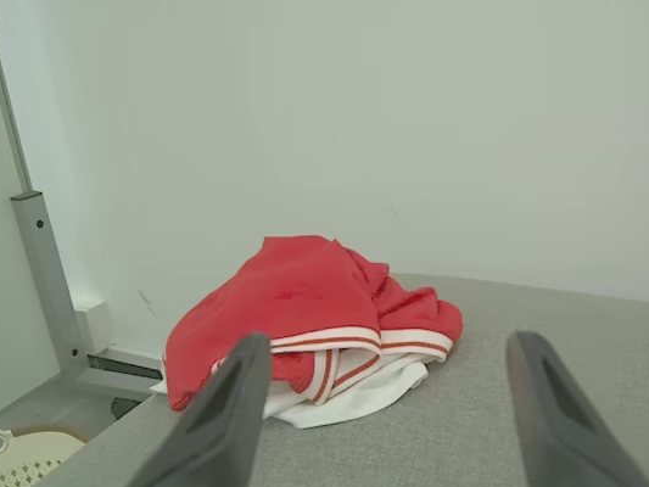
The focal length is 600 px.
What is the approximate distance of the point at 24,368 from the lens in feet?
3.293

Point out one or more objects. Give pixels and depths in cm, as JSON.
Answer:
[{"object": "garment", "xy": [302, 328], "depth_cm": 38.0}]

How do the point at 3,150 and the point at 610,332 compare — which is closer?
the point at 610,332

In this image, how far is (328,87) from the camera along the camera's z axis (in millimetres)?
791

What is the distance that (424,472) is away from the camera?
311 millimetres

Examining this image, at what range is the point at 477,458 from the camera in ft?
1.032

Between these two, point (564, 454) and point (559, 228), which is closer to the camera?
point (564, 454)

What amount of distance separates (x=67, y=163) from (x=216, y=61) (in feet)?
1.164

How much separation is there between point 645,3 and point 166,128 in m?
0.651

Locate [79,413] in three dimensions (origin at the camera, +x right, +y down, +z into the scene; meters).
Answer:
(-0.445, 0.309, 1.076)

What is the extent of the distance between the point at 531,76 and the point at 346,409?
18.66 inches

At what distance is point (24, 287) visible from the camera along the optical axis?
997 millimetres

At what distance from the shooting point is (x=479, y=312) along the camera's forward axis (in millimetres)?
504

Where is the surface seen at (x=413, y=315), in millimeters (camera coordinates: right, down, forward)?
(64, 52, 415)

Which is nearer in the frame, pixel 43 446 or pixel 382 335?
pixel 382 335

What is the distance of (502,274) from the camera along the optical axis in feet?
2.413

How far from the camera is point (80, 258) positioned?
3.595ft

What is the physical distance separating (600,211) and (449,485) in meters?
0.475
